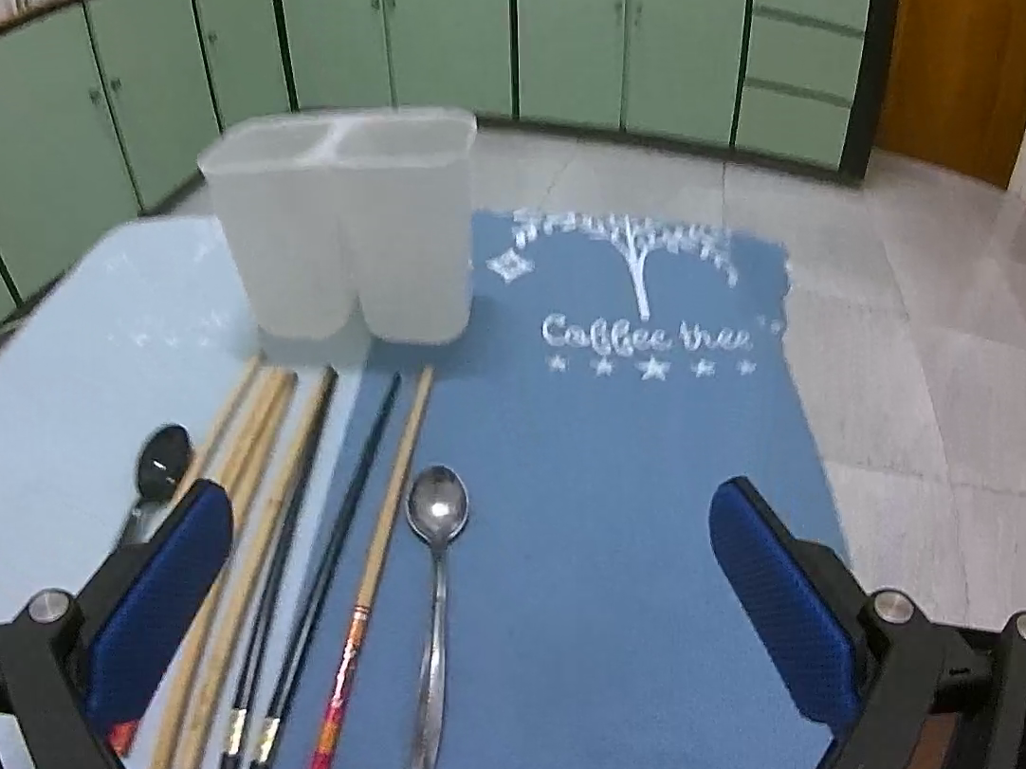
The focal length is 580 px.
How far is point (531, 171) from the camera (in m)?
1.722
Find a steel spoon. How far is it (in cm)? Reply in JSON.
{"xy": [438, 558], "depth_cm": 24.2}
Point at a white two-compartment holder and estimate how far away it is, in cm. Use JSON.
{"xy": [343, 231], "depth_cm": 31.8}
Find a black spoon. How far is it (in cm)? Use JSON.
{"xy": [163, 464], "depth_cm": 27.3}
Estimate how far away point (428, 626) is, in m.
0.220
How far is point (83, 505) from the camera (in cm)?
26.2
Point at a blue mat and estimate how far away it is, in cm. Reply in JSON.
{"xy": [623, 464], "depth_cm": 28.0}
